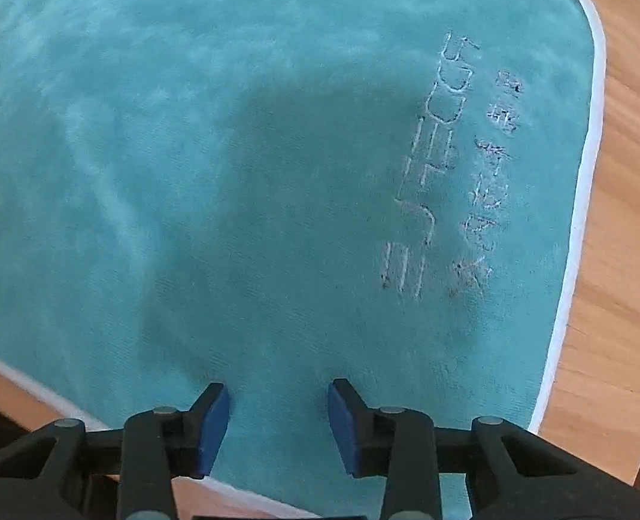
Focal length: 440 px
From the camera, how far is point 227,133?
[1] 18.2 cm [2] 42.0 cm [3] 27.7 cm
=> [1] 18.2 cm
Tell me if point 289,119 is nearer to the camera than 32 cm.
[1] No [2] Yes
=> [2] Yes
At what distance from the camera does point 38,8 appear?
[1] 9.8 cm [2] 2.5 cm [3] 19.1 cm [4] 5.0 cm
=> [3] 19.1 cm
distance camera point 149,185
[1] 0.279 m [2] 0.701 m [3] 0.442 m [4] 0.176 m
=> [4] 0.176 m
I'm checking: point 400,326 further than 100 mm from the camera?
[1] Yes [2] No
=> [1] Yes
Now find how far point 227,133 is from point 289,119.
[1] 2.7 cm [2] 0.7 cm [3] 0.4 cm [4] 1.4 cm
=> [1] 2.7 cm
